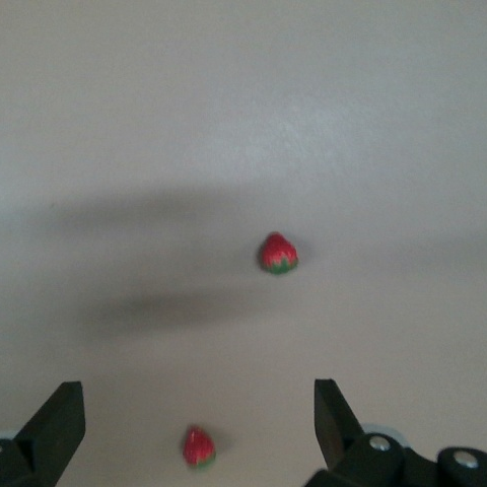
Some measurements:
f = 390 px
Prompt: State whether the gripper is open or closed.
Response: Open

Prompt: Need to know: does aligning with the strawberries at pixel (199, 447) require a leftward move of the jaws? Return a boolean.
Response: True

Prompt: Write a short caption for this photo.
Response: Two toy strawberries below a gripper

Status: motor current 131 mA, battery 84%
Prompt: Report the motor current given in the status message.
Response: The motor current is 131 mA.

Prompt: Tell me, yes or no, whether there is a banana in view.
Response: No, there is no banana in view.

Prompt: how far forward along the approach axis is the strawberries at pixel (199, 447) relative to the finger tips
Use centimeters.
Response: 20.1

